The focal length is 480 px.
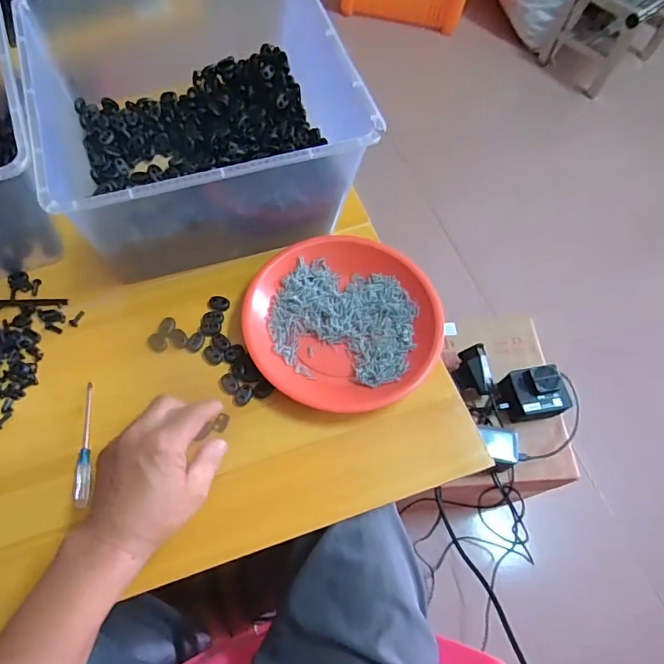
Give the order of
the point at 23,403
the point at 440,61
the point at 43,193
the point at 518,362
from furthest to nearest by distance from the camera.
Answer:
the point at 440,61 > the point at 518,362 > the point at 23,403 > the point at 43,193

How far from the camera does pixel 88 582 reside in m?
0.300

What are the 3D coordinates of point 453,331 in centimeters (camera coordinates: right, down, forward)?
(20.0, 0.5, 84.9)

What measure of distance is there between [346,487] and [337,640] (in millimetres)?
136

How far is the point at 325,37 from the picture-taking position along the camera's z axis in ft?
1.693

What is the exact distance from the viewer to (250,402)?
46.5 centimetres

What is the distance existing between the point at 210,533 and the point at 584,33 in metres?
1.907

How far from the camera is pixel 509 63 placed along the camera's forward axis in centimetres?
170.3

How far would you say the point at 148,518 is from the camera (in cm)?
33.1

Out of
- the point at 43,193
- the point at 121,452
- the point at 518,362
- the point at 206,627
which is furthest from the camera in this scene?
the point at 518,362

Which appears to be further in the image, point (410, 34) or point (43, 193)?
point (410, 34)

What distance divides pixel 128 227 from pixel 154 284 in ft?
0.270

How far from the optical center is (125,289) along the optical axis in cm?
51.3

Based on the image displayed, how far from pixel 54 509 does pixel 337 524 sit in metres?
0.260

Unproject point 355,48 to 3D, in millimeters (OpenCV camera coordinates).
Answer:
(75, -1041, 1955)

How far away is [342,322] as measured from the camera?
0.504 meters

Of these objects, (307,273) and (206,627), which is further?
(206,627)

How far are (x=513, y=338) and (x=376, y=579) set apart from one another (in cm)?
53.8

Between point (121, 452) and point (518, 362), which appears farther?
point (518, 362)

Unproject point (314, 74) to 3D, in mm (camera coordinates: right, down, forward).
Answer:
(-23, -282, 573)

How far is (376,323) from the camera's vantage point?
508 millimetres

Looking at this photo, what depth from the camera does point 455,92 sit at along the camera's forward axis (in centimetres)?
187.9

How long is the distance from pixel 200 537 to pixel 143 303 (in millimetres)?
250
